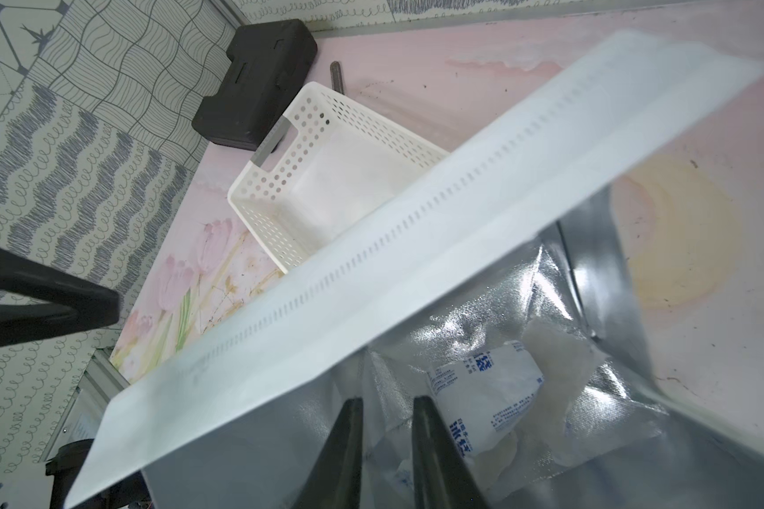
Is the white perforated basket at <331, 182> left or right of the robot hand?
left

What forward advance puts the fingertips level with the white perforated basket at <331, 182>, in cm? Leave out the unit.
40.5

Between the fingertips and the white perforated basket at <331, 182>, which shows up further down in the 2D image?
the fingertips

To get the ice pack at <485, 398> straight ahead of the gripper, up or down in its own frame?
down

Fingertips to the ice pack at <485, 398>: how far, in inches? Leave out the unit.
7.5

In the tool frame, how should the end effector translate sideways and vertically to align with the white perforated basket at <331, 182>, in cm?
left: 8.8 / down: 4.4

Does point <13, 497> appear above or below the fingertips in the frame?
below

